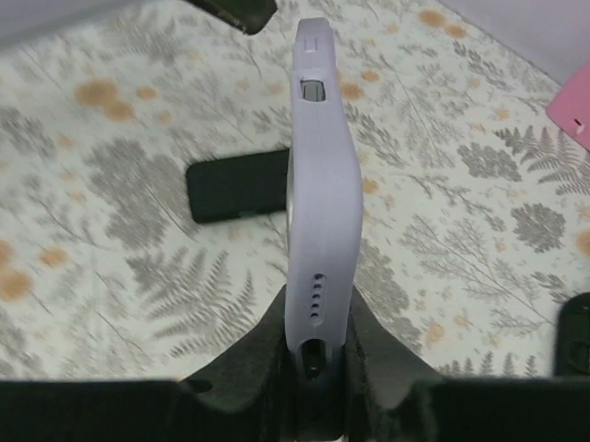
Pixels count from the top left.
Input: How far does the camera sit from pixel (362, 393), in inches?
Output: 2.8 in.
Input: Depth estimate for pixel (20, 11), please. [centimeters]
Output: 67.1 cm.
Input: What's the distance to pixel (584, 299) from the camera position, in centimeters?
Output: 41.4 cm.
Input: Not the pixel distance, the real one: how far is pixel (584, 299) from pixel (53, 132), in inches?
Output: 21.5 in.
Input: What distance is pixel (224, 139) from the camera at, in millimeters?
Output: 532 mm.
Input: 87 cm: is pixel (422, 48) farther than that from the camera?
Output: No.
